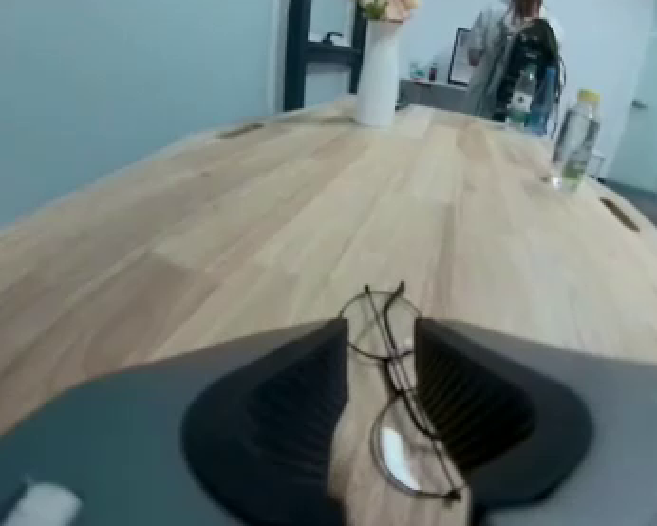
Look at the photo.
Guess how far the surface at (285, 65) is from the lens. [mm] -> Approx. 1084 millimeters.
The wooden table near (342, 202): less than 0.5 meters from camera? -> Yes.
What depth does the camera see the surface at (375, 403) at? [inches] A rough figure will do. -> Approx. 6 inches.
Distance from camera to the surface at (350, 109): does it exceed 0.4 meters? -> Yes.
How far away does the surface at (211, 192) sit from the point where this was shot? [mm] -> Approx. 317 millimeters.
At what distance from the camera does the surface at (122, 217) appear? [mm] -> Approx. 268 millimeters.
